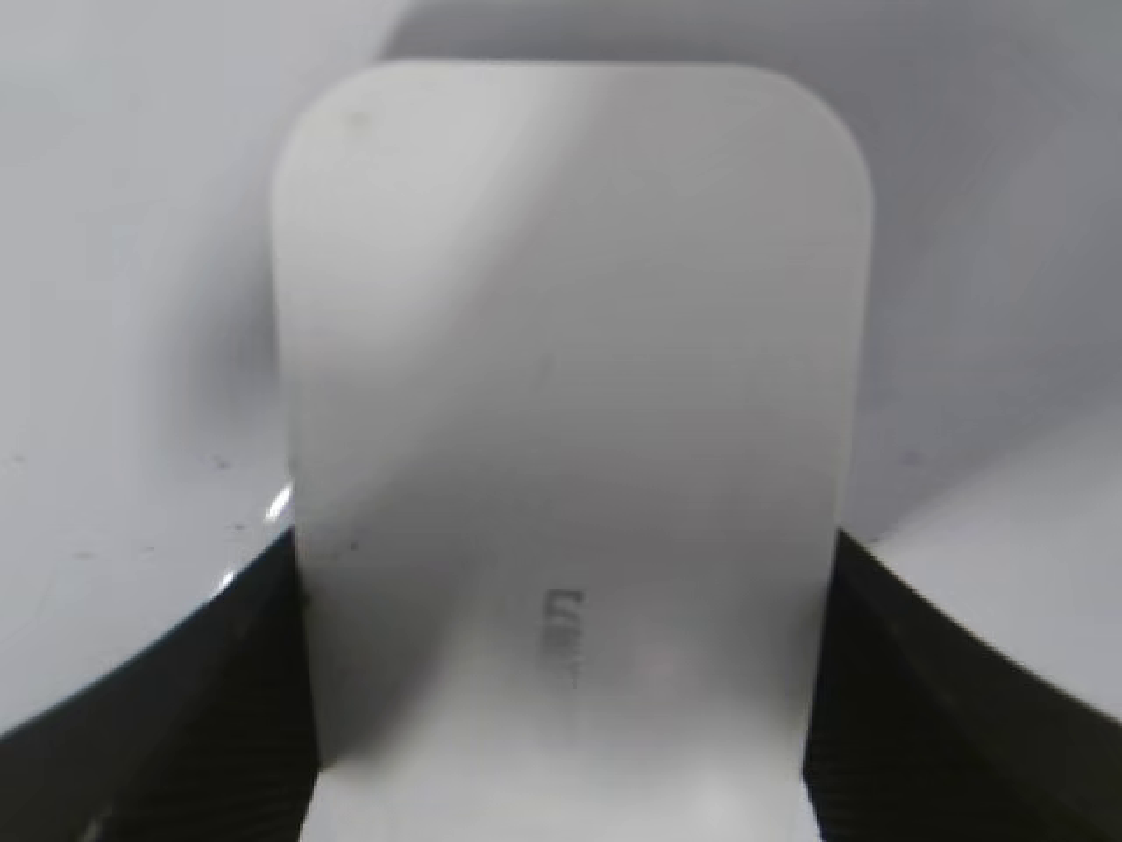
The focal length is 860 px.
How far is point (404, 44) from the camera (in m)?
0.12
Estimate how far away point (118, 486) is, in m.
0.15
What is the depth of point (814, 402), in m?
0.09
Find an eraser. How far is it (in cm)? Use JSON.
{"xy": [572, 406], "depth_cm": 9.6}
